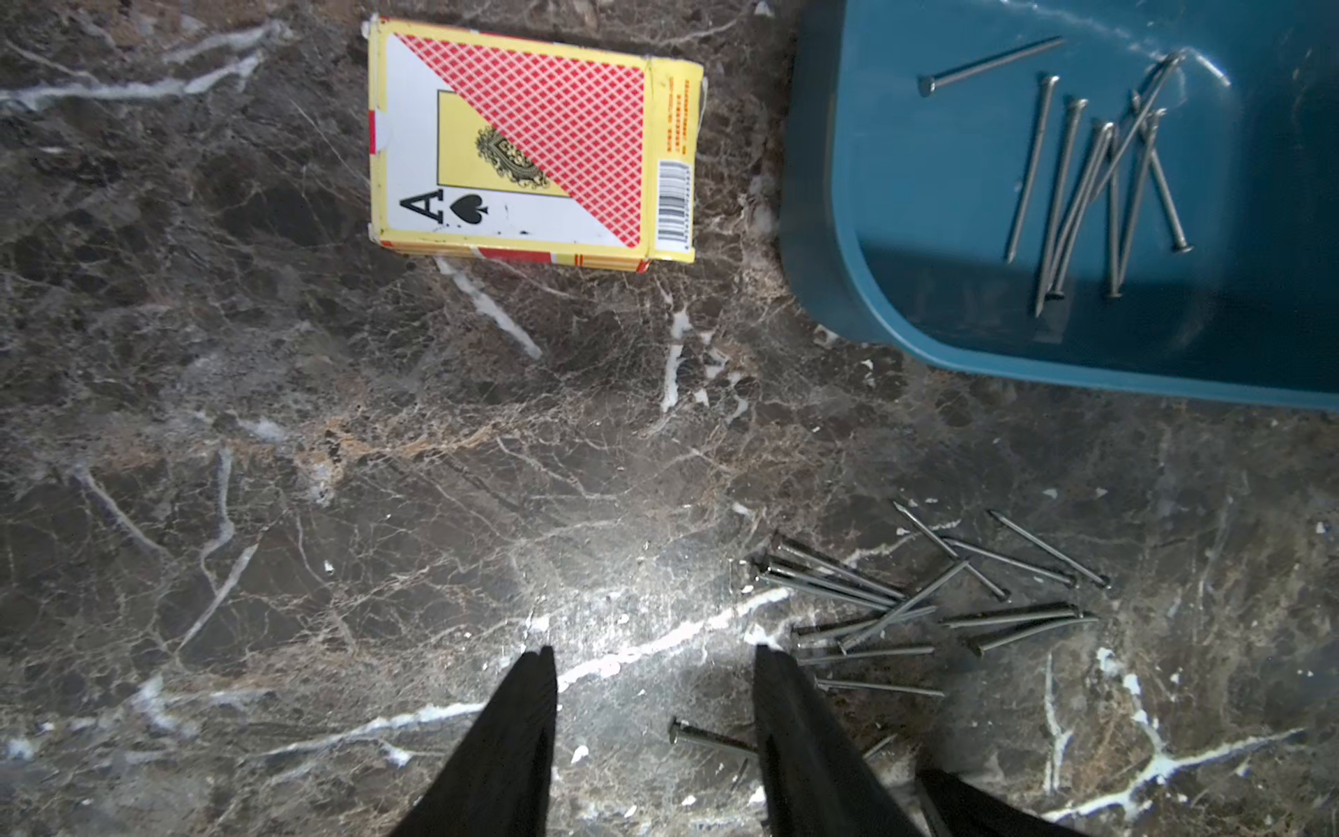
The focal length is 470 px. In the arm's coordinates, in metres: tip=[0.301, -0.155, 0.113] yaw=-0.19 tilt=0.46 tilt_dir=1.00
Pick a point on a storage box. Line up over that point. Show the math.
Storage box: at (870, 216)
Spot straight below the gripper: (616, 527)
Gap right in the image ≈ 0.106 m
Gap up in the image ≈ 0.119 m
Image right, in the arm's axes = (cos(yaw), sin(yaw)) = (cos(-0.19), sin(-0.19)) = (0.982, -0.189)
Image up, in the arm's axes = (-sin(yaw), cos(yaw)) = (0.189, 0.982)
Move = gap right × image right + gap up × image up = 0.106 × (0.982, -0.189) + 0.119 × (0.189, 0.982) = (0.127, 0.097) m
Goal = tip + move = (0.301, -0.155) + (0.127, 0.097) = (0.428, -0.058) m
Distance to move = √(0.127² + 0.097²) = 0.160 m
Already lined up (within 0.02 m)? 0.160 ≥ 0.02, so no
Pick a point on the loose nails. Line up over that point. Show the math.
Loose nails: at (902, 609)
Spot straight below the gripper: (616, 527)
Gap right in the image ≈ 0.130 m
Gap up in the image ≈ -0.043 m
Image right, in the arm's axes = (cos(yaw), sin(yaw)) = (cos(-0.19), sin(-0.19)) = (0.982, -0.189)
Image up, in the arm's axes = (-sin(yaw), cos(yaw)) = (0.189, 0.982)
Move = gap right × image right + gap up × image up = 0.130 × (0.982, -0.189) + (-0.043) × (0.189, 0.982) = (0.120, -0.067) m
Goal = tip + move = (0.301, -0.155) + (0.120, -0.067) = (0.421, -0.222) m
Distance to move = √(0.120² + (-0.067)²) = 0.137 m
Already lined up (within 0.02 m)? 0.137 ≥ 0.02, so no
